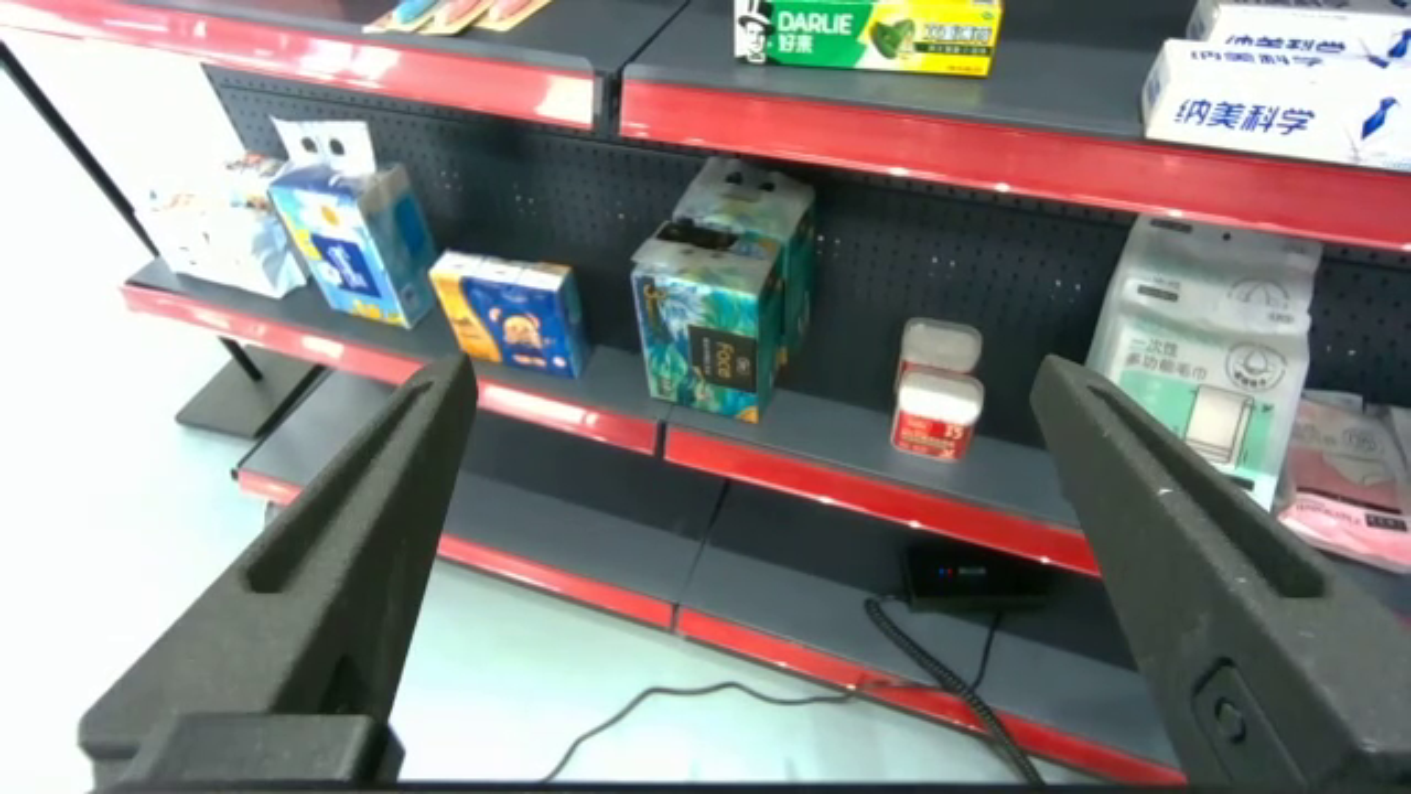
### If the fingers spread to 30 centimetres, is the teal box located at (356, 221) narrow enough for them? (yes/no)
yes

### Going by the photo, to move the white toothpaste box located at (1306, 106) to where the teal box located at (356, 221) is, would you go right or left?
left

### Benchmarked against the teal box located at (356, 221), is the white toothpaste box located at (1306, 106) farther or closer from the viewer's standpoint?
closer

